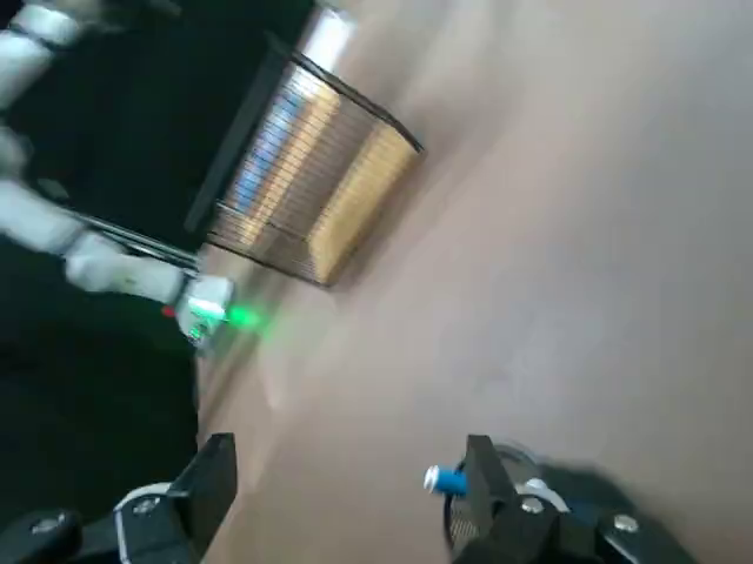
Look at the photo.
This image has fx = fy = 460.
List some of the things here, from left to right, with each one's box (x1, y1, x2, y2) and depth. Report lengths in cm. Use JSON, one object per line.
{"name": "black wire basket", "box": [208, 39, 421, 286], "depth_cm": 73.3}
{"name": "blue marker", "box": [424, 465, 467, 497], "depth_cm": 29.6}

